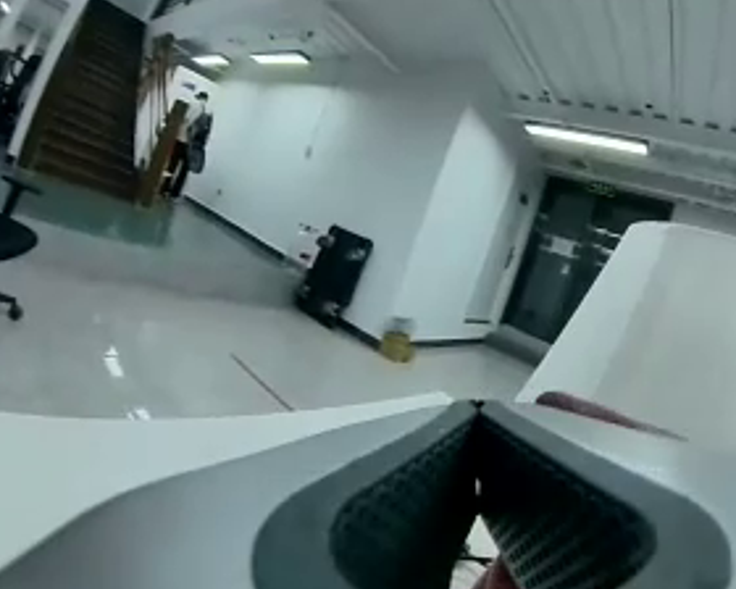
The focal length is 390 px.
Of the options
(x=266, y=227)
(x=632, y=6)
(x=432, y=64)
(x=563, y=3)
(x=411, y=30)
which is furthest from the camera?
(x=266, y=227)

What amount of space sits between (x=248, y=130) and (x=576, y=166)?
4.41 meters

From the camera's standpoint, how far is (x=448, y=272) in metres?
3.92

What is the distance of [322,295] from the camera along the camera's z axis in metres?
3.88

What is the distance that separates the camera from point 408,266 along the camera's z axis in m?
3.51

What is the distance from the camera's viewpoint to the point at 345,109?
414.3cm

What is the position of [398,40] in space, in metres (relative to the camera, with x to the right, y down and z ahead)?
(0.195, -2.428, 3.334)

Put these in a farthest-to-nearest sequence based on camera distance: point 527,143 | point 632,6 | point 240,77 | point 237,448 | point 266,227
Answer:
point 240,77 > point 266,227 > point 527,143 > point 632,6 > point 237,448

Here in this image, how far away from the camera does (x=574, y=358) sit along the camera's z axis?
24.1cm

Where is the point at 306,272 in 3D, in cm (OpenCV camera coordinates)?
(-61.2, -21.3, 400.8)

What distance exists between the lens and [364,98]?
13.086 feet

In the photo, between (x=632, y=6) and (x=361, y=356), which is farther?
(x=361, y=356)

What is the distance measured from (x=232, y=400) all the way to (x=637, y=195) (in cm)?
472.4

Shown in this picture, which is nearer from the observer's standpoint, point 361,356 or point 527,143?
point 361,356

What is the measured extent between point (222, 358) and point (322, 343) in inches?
39.46

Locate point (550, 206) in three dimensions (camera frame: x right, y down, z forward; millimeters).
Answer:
(2375, -1118, 4710)

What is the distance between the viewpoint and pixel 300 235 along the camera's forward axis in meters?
4.07

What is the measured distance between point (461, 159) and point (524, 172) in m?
1.30

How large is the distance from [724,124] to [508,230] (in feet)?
8.64

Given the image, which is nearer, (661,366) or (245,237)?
(661,366)

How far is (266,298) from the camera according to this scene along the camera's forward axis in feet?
12.68

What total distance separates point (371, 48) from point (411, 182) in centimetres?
141.5

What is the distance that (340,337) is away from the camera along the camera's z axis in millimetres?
3656
